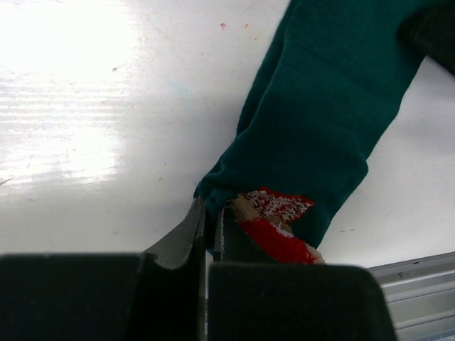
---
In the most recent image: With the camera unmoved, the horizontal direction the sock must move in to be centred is left.
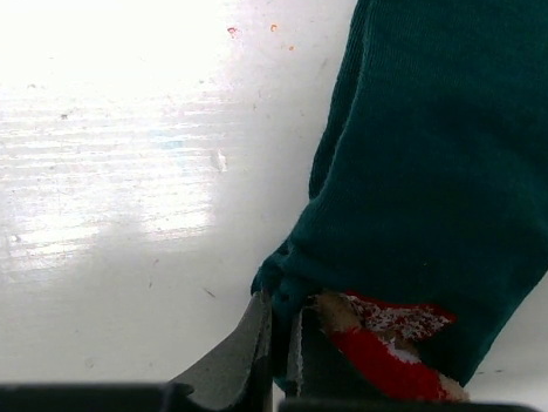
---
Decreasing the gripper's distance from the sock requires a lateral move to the right.
